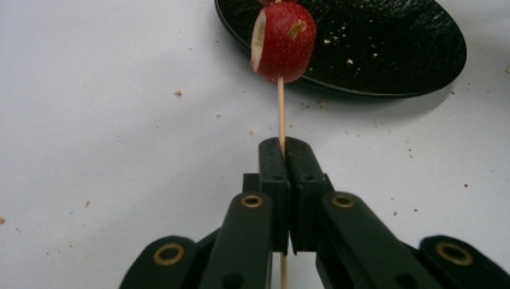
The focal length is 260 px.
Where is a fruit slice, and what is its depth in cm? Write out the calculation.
Position in the image: (284, 30)
Edge pixels: (252, 36), (312, 48)
Apparent size = √((312 - 252)² + (48 - 36)²) = 61 px
Actual size ≈ 2.3 cm
Distance = focal length · actual size / apparent size = 260 · 2.3 / 61 = 9.8 cm
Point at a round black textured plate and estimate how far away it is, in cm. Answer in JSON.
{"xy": [390, 53], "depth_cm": 21.0}
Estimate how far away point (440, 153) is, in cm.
17.0
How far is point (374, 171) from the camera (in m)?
0.156
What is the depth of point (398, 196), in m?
0.148
